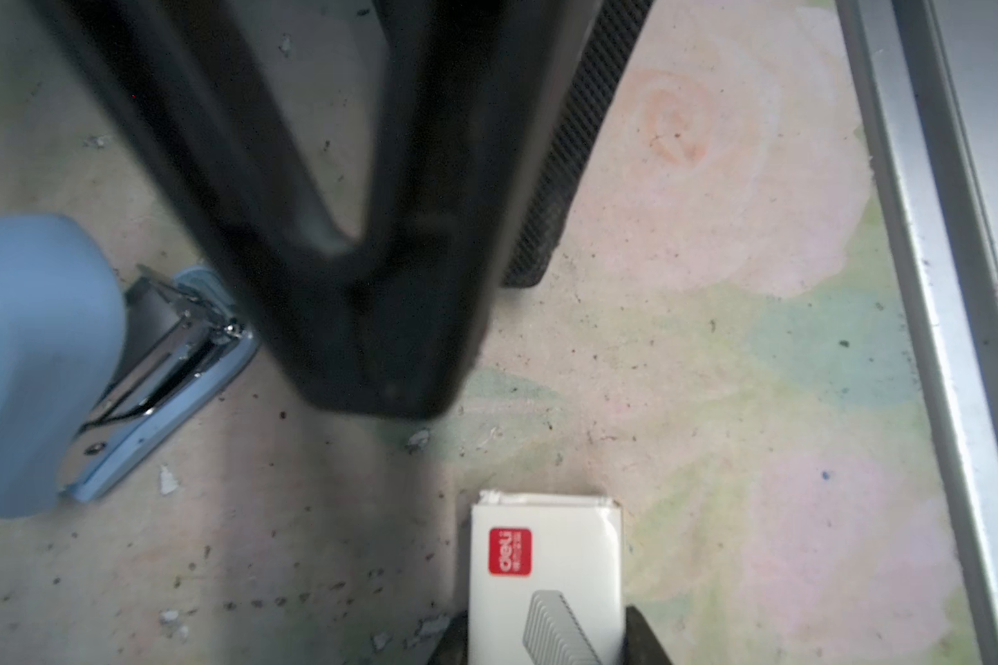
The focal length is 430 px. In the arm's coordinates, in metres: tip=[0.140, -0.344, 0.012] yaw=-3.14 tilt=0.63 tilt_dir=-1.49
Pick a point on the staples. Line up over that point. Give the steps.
Staples: pixel (545, 600)
Where the gripper would land: (539, 631)
Error right in the image ~ 0.002 m
Error up in the image ~ 0.009 m
Image right, in the arm's axes = (cos(yaw), sin(yaw)) = (cos(-3.14), sin(-3.14)) = (-1.000, -0.002)
Image up, in the arm's axes = (-sin(yaw), cos(yaw)) = (0.002, -1.000)
Move = error right * image right + error up * image up = 0.002 * (-1.000, -0.002) + 0.009 * (0.002, -1.000) = (-0.002, -0.009) m
Target = tip + move = (0.140, -0.344) + (-0.002, -0.009) = (0.138, -0.353) m
Distance to move = sqrt((-0.002)**2 + (-0.009)**2) = 0.009 m
Already lined up (within 0.02 m)? 0.009 < 0.02, so yes
